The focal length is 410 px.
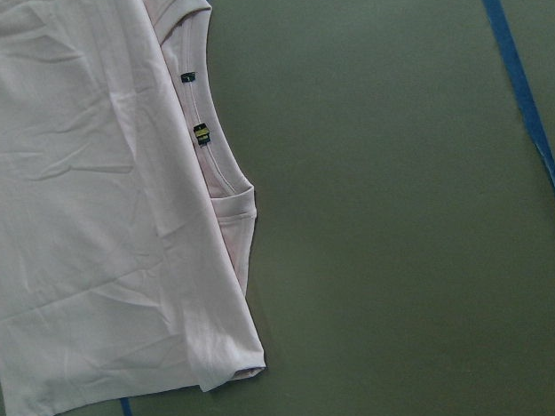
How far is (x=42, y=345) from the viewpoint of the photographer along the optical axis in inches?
16.36

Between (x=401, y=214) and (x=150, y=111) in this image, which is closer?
(x=401, y=214)

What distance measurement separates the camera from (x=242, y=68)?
1.101 ft

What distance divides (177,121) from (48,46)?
0.17 meters

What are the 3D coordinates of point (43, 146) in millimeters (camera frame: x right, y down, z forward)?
(-231, -61, 404)

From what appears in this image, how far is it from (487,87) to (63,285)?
0.41 metres

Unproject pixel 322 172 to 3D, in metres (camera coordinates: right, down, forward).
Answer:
(0.035, -0.027, 0.320)

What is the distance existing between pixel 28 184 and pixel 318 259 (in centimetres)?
30.2

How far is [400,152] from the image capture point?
30.1 cm

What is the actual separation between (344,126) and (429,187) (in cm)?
7.7

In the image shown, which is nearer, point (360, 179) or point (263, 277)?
point (360, 179)

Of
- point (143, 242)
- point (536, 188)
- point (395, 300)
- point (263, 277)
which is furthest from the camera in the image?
point (143, 242)

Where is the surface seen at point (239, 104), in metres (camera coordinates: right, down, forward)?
(-0.032, -0.086, 0.339)

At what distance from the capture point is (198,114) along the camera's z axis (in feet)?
1.15

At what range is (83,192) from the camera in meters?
0.39

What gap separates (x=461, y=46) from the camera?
28.4cm

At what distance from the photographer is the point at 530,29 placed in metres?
0.27

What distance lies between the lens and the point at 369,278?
0.31 meters

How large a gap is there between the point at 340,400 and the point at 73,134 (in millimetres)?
337

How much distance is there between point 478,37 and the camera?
28.1cm

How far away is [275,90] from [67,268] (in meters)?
0.27

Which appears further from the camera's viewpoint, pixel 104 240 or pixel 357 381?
pixel 104 240

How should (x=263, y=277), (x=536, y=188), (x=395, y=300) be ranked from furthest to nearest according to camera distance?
(x=263, y=277) > (x=395, y=300) > (x=536, y=188)
